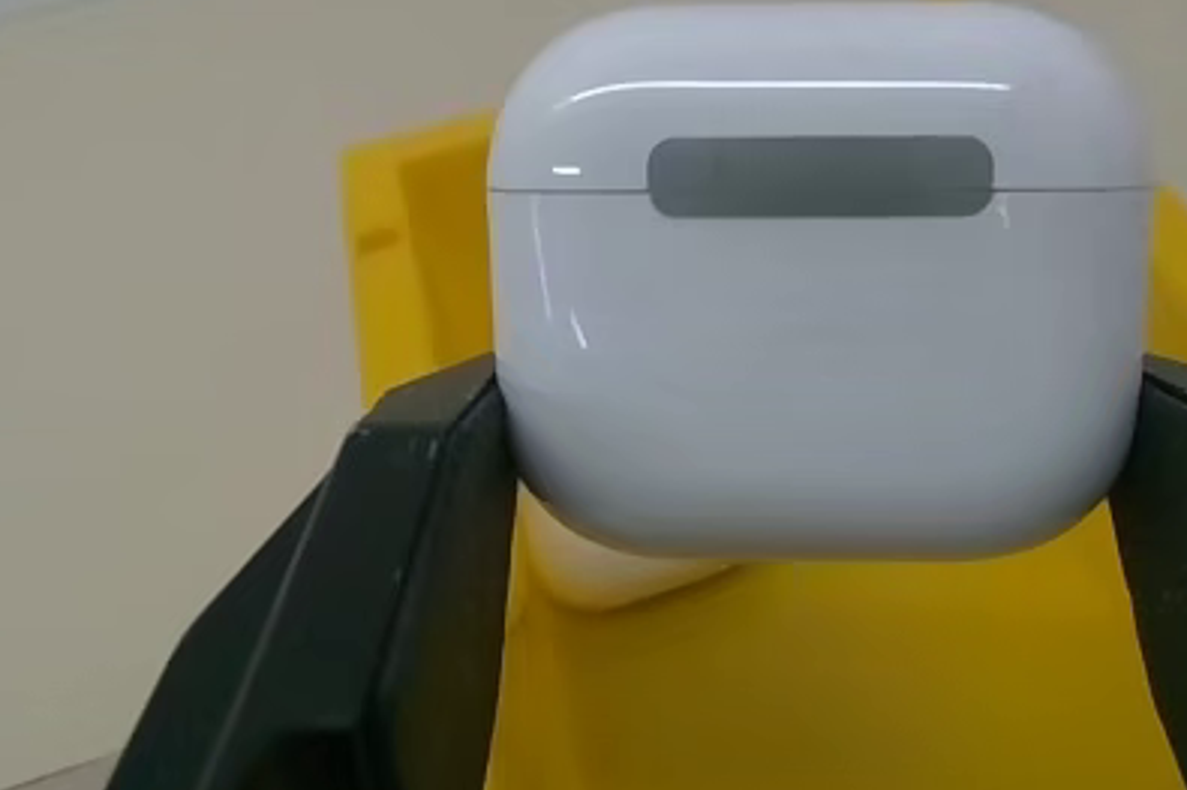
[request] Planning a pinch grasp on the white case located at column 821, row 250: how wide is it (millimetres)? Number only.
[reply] 48
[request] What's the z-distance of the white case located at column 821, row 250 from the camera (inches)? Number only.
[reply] 3.4
